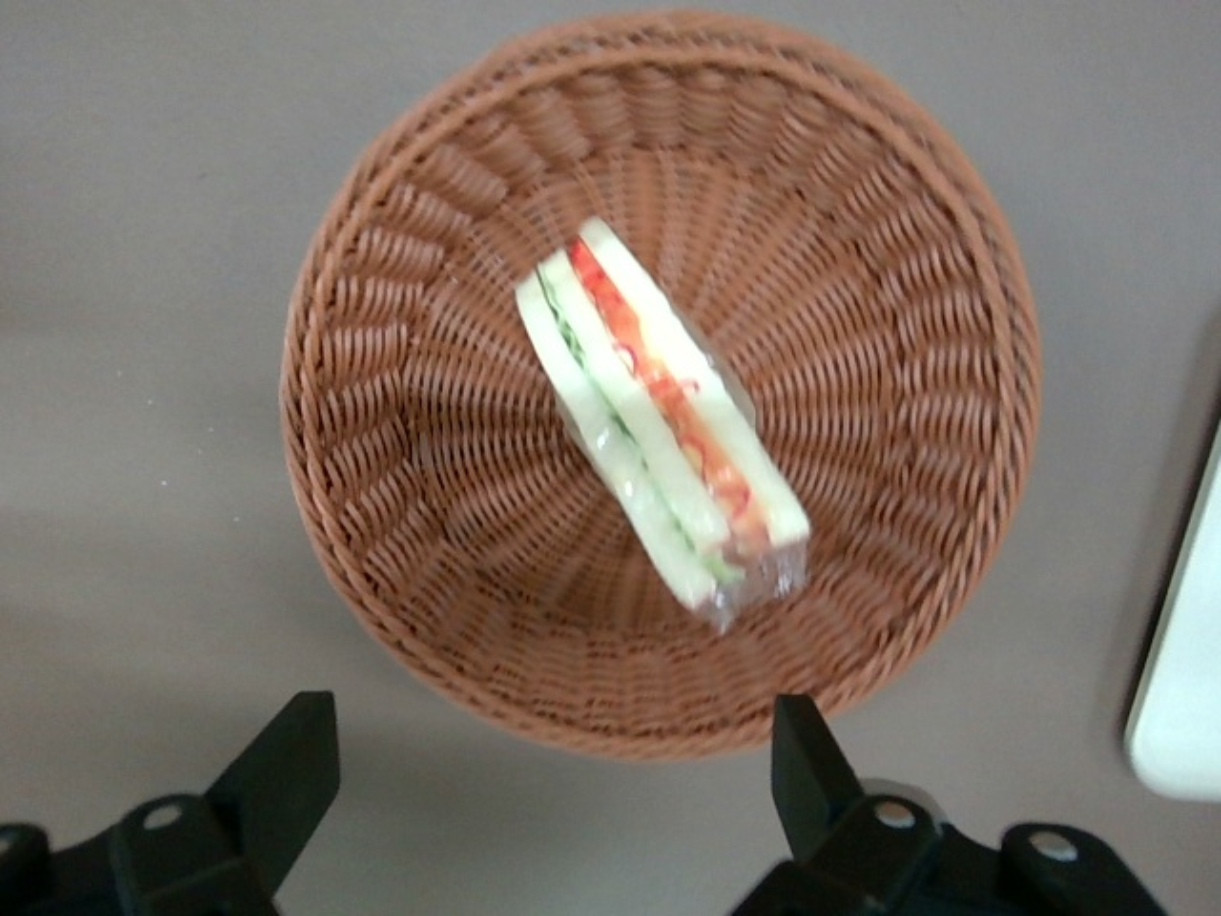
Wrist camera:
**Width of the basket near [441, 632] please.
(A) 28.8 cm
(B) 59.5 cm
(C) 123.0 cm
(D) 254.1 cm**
(A)

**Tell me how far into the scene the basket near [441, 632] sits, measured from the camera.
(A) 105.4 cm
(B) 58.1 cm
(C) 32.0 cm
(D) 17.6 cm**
(C)

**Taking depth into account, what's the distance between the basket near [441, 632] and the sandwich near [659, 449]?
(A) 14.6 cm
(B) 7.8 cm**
(A)

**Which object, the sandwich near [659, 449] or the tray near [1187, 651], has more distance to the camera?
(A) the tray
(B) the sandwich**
(A)

